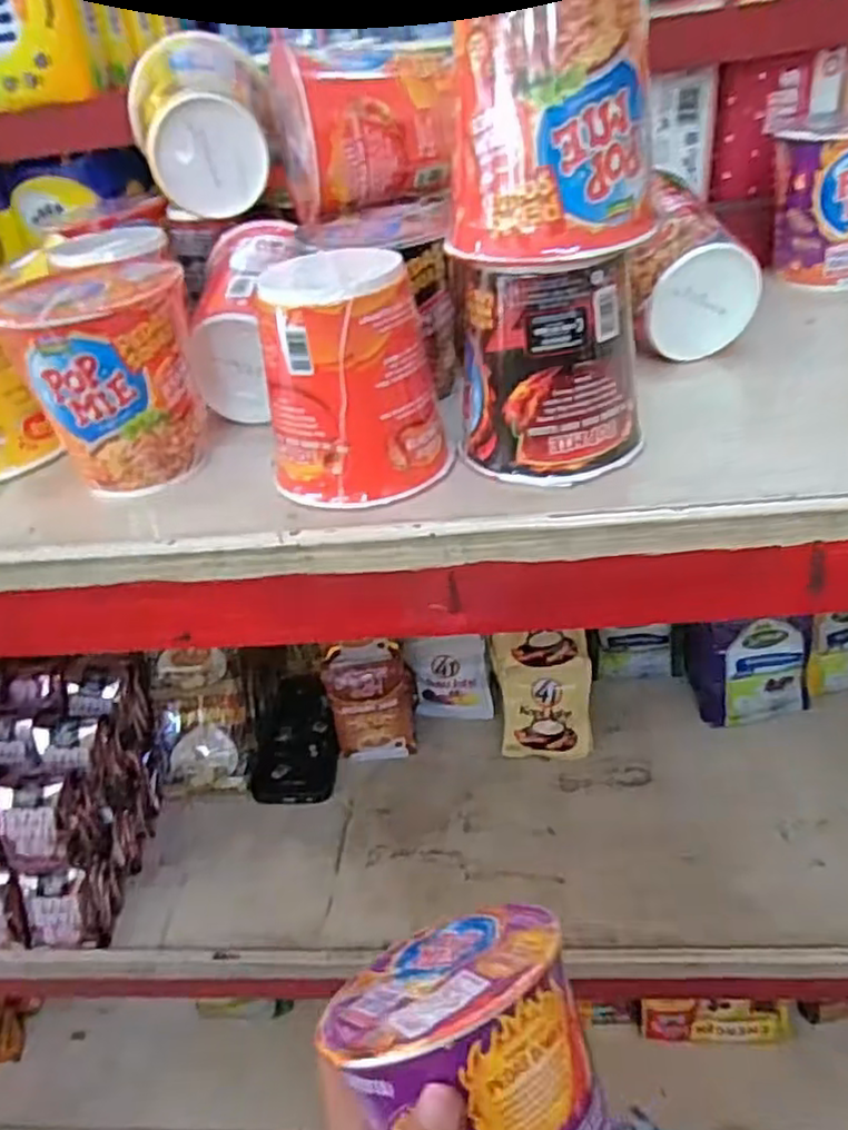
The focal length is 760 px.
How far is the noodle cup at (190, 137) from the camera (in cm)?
52.8
